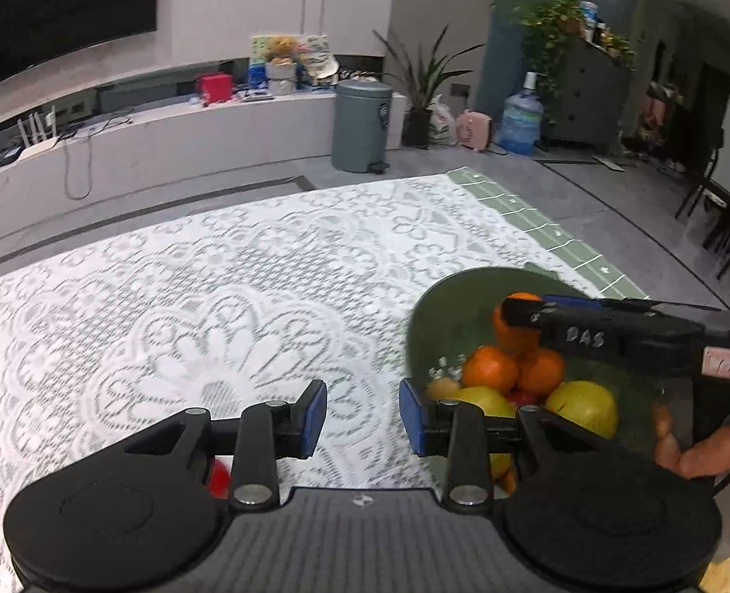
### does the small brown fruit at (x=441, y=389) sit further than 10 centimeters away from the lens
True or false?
True.

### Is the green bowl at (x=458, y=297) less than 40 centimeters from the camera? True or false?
True.

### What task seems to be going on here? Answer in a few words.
Handling fruit with grippers

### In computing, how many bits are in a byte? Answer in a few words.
Eight bits

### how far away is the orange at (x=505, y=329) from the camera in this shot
Approx. 25 centimeters.

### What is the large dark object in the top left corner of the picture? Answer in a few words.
A wall-mounted TV screen

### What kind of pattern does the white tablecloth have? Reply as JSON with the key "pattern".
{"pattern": "floral lace"}

